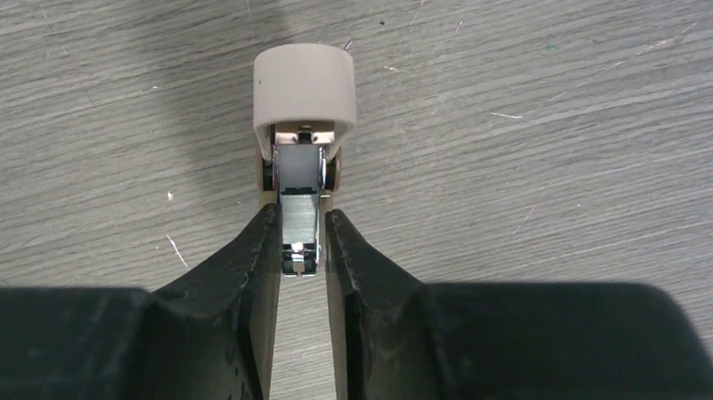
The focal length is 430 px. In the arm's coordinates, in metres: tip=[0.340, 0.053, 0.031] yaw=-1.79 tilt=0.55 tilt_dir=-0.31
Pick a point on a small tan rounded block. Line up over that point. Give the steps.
Small tan rounded block: pixel (305, 85)
Going straight down, the gripper lands at: (301, 218)
Offset right in the picture ~ -0.001 m
Offset up in the picture ~ 0.052 m
Picture right, in the arm's axes = (cos(yaw), sin(yaw)) = (cos(-1.79), sin(-1.79)) = (-0.217, -0.976)
Picture up, in the arm's axes = (-sin(yaw), cos(yaw)) = (0.976, -0.217)
Move = offset right * picture right + offset up * picture up = -0.001 * (-0.217, -0.976) + 0.052 * (0.976, -0.217) = (0.051, -0.010) m
New position = tip + move = (0.340, 0.053) + (0.051, -0.010) = (0.391, 0.043) m
Length of the move = sqrt(0.051**2 + (-0.010)**2) = 0.052 m
Lined up already (within 0.02 m)? 0.052 >= 0.02, so no
